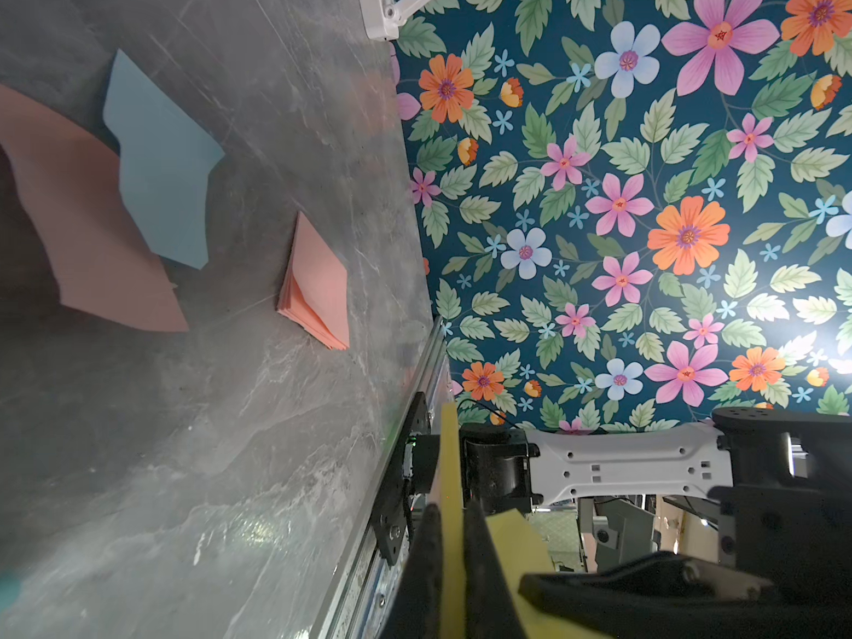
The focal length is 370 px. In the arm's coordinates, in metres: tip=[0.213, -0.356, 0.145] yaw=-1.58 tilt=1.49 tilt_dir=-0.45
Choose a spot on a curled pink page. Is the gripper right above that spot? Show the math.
Curled pink page: at (113, 282)
Where the gripper would land: (48, 537)
Gap right in the picture ≈ -0.028 m (measured in the arm's xy plane; from this camera angle, the point appears right of the landing spot)
Gap up in the picture ≈ 0.077 m
Picture right, in the arm's axes = (cos(yaw), sin(yaw)) = (cos(-1.58), sin(-1.58)) = (-0.009, -1.000)
Picture up, in the arm's axes = (-sin(yaw), cos(yaw)) = (1.000, -0.009)
Move = gap right × picture right + gap up × picture up = -0.028 × (-0.009, -1.000) + 0.077 × (1.000, -0.009) = (0.077, 0.027) m
Goal = tip + move = (0.213, -0.356) + (0.077, 0.027) = (0.290, -0.329) m
Length of the move = √(0.077² + 0.027²) = 0.082 m
Lined up (within 0.02 m)? 0.082 ≥ 0.02, so no
